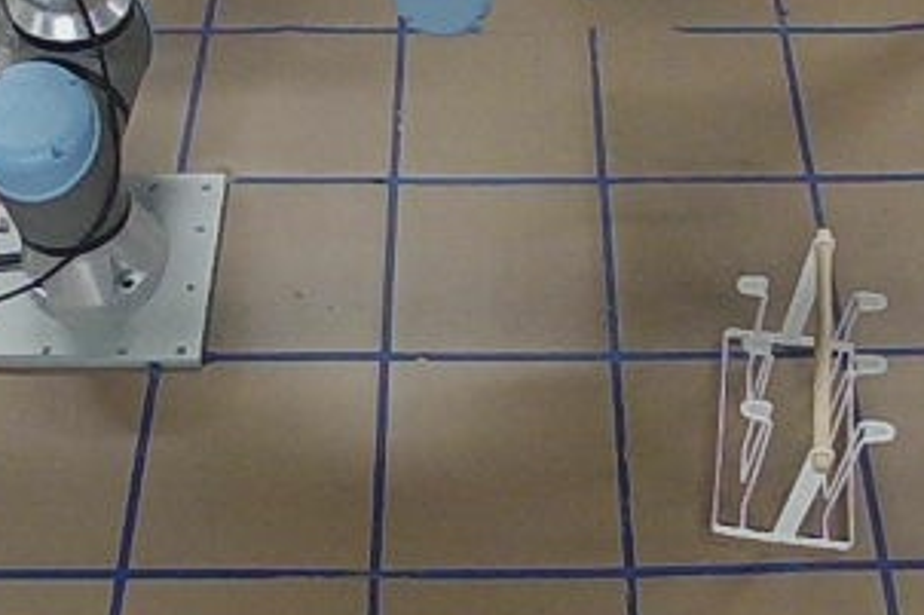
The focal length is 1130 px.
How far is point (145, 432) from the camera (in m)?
1.137
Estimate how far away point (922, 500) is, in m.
1.092
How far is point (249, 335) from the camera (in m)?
1.194
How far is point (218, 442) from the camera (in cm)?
113.4
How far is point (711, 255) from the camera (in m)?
1.240
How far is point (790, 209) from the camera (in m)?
1.271
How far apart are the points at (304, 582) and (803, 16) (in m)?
0.946
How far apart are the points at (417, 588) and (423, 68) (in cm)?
67.4
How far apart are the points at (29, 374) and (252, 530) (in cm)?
30.5
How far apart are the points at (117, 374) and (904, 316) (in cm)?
82.9
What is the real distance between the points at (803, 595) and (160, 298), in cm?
72.2
